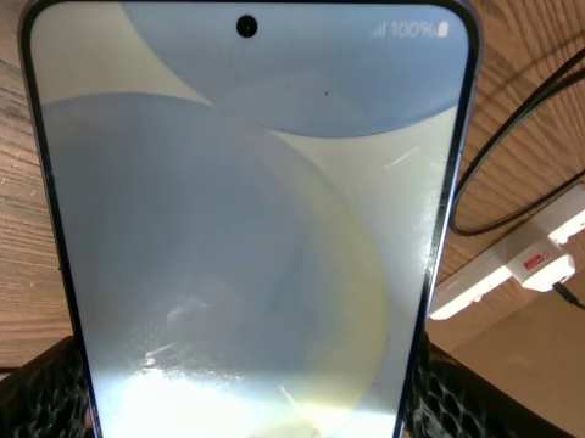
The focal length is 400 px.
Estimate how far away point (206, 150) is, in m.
0.069
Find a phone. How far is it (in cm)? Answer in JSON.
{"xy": [250, 123], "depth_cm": 6.7}
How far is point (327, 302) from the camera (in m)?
0.079
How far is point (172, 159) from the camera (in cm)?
7.0
